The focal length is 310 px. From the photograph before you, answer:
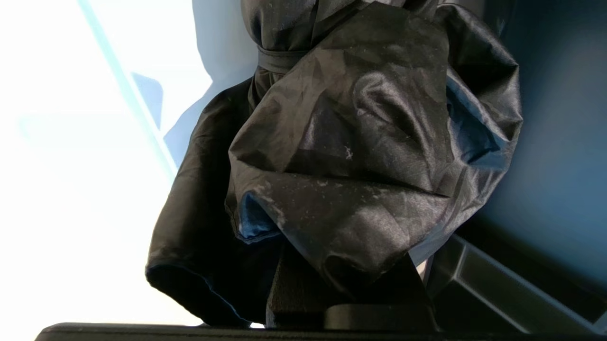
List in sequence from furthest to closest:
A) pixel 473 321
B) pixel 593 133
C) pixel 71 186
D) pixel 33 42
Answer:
pixel 473 321 → pixel 593 133 → pixel 71 186 → pixel 33 42

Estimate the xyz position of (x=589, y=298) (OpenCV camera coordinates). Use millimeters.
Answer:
(371, 166, 393)

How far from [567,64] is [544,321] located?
524 mm

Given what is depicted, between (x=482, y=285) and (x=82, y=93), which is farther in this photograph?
(x=482, y=285)

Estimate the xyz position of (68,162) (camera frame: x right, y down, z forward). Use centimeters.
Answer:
(-20.0, -0.8, 25.5)

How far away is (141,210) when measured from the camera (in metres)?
0.31

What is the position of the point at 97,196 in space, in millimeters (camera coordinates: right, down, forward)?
(-193, 23, 281)

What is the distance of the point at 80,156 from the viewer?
0.847 ft

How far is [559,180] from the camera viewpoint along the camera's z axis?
1.225 ft

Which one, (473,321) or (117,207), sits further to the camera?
(473,321)

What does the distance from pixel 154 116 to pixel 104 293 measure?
0.21 meters

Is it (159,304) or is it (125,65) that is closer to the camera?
(125,65)

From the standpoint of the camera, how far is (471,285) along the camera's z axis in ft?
2.38

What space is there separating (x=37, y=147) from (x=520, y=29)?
48.5cm

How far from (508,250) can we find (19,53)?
2.000 ft

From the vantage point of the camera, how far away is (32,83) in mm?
218

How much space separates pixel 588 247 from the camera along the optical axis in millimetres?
377

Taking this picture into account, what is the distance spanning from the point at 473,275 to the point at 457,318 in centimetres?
10.6

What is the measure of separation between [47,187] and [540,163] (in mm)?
533

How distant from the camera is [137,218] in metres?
0.31

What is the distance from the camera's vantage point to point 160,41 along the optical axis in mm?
197

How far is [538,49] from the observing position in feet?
1.09

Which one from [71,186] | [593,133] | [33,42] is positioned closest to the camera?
[33,42]
